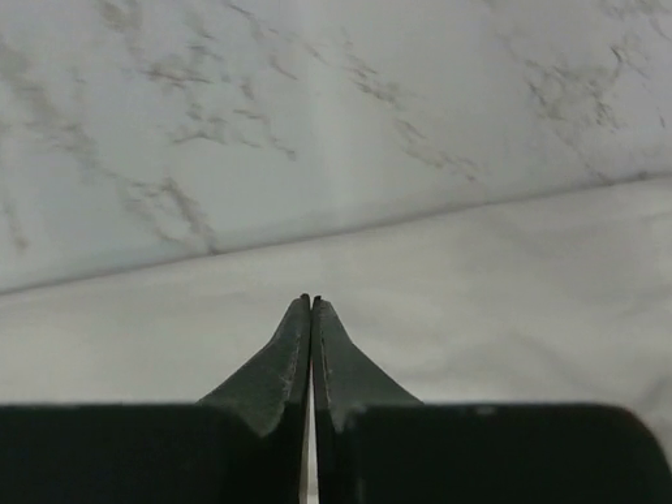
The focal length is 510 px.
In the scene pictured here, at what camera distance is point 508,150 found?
21.4cm

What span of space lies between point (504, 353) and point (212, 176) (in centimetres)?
14.7

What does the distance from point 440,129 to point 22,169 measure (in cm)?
18.2

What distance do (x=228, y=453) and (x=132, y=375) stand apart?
0.210m

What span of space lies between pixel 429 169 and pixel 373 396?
0.489ft

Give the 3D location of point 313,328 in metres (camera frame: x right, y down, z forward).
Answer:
(-0.005, 0.018, 0.119)

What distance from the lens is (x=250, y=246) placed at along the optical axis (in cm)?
21.9

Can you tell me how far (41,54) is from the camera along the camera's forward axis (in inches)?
8.34

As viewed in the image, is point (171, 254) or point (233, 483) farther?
point (171, 254)

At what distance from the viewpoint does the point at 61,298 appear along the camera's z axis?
0.222 m

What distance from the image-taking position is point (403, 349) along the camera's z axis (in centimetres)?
22.2

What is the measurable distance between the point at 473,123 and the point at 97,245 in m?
0.170

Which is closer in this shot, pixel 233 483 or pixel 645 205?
pixel 233 483

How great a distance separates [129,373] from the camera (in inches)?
8.84

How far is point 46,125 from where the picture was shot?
215mm

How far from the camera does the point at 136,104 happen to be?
21.4 centimetres

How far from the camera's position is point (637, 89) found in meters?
0.211

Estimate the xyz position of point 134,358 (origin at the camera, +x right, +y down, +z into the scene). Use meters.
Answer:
(-0.090, 0.048, 0.224)

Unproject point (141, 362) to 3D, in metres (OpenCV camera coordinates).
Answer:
(-0.087, 0.049, 0.224)

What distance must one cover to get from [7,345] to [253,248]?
12.2 centimetres
